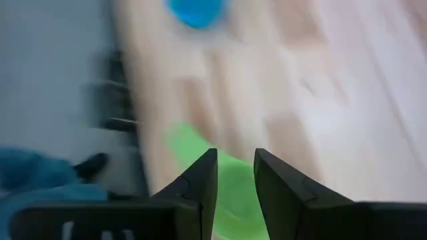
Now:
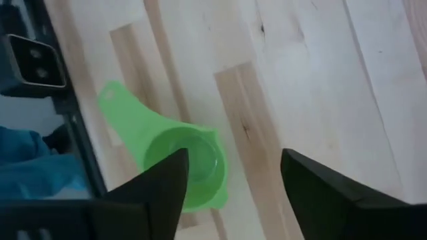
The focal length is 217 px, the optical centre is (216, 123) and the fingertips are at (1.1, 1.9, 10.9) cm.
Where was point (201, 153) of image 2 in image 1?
[251, 190]
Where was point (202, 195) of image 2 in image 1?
[249, 235]
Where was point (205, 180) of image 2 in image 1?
[253, 218]
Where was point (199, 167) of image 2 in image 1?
[248, 203]
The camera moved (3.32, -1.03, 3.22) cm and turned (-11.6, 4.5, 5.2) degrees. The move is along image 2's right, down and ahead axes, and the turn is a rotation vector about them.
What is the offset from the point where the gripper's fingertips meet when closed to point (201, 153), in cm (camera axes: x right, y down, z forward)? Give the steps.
In image 1: (251, 190)
Lens distortion: small
Without the rotation = (251, 190) rotated by (11.6, -4.5, -5.2) degrees = (236, 141)
Shift in x = 236 - 201 = 35 px
Pixels from centre = 236 - 216 = 20 px
Depth = (focal length · move right - pixels from centre · move ahead) / shift = (217 · 3.32 - 20 · 3.22) / 35 = (720.44 - 64.4) / 35 = 656.04 / 35 = 18.7 cm
Right of the camera = (x - centre x) · depth / focal length = (201 - 216) · 18.7 / 217 = -1.3 cm
Down from the camera = (y - centre y) · depth / focal length = (153 - 123) · 18.7 / 217 = 2.6 cm
From the fingertips = (right, down, depth) - fingertips = (-1.3, 2.6, 18.7) - (1.1, 1.9, 10.9) = (-2.4, 0.7, 7.8) cm
Is that point where the fingertips would close? no
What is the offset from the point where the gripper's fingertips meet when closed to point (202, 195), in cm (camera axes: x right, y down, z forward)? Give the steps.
In image 1: (249, 235)
Lens distortion: small
Without the rotation = (249, 235) rotated by (11.6, -4.5, -5.2) degrees = (237, 181)
Shift in x = 237 - 202 = 35 px
Pixels from centre = 237 - 216 = 21 px
Depth = (focal length · move right - pixels from centre · move ahead) / shift = (217 · 3.32 - 21 · 3.22) / 35 = (720.44 - 67.62) / 35 = 652.82 / 35 = 18.7 cm
Right of the camera = (x - centre x) · depth / focal length = (202 - 216) · 18.7 / 217 = -1.2 cm
Down from the camera = (y - centre y) · depth / focal length = (195 - 123) · 18.7 / 217 = 6.2 cm
From the fingertips = (right, down, depth) - fingertips = (-1.2, 6.2, 18.7) - (1.1, 1.9, 10.9) = (-2.3, 4.3, 7.8) cm
Is that point where the fingertips would close? no
